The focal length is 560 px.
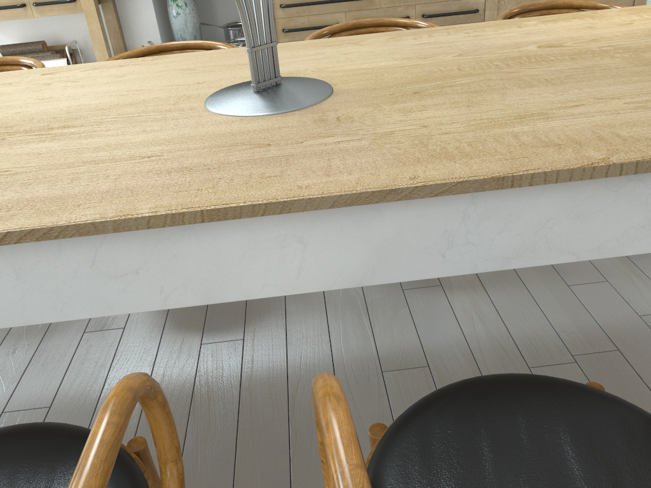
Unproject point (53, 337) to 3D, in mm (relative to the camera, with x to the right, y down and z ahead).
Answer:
(-876, 356, 1811)

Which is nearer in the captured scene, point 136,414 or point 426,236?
point 426,236

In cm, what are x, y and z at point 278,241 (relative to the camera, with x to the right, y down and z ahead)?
(-7, 2, 82)

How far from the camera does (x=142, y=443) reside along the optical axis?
85 centimetres

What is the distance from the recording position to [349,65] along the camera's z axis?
4.34ft

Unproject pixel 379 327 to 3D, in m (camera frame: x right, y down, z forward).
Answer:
(0.16, 0.31, 1.72)

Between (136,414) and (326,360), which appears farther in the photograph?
(326,360)

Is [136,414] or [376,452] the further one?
[136,414]

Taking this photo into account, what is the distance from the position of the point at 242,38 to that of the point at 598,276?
10.7ft

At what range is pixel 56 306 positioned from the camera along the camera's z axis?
0.85 m

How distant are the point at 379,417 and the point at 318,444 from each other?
0.73m

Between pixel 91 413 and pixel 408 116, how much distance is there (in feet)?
3.83

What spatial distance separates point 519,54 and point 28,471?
1.23 meters

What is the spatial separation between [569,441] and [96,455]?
0.58 meters

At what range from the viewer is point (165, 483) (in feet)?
2.47

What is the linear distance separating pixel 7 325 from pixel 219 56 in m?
0.93

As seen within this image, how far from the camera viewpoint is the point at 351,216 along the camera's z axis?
811 millimetres

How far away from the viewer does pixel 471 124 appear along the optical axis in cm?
92

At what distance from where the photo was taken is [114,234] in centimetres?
80

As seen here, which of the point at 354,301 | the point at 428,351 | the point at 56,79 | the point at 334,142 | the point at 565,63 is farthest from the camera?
the point at 354,301

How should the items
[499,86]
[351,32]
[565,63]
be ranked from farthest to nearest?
1. [351,32]
2. [565,63]
3. [499,86]

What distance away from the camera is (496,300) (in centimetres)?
179

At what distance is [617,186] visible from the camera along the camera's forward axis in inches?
32.4
